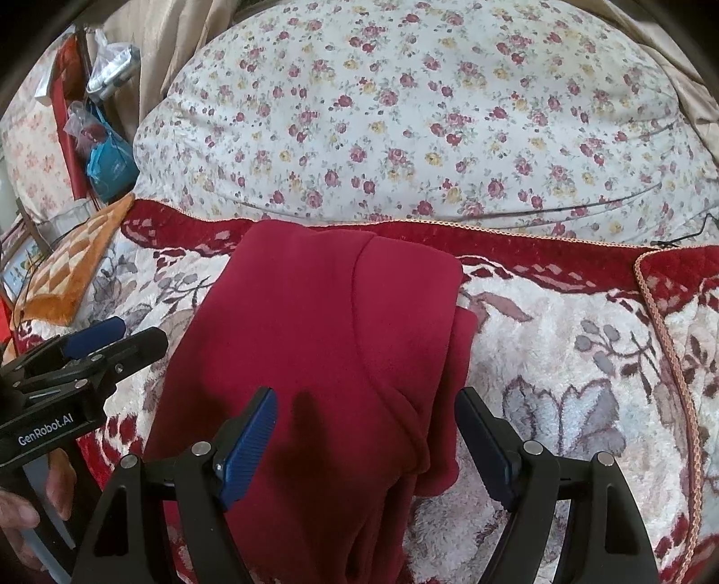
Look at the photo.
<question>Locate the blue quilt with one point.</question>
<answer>No blue quilt in view</answer>
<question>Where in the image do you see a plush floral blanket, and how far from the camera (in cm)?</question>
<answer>column 562, row 360, 19.3 cm</answer>
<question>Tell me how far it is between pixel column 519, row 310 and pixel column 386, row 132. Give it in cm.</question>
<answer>About 32.9 cm</answer>
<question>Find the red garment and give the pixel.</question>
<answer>column 315, row 351</answer>
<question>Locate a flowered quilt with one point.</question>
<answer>column 427, row 112</answer>
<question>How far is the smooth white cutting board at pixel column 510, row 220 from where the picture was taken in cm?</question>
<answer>Not in the image</answer>
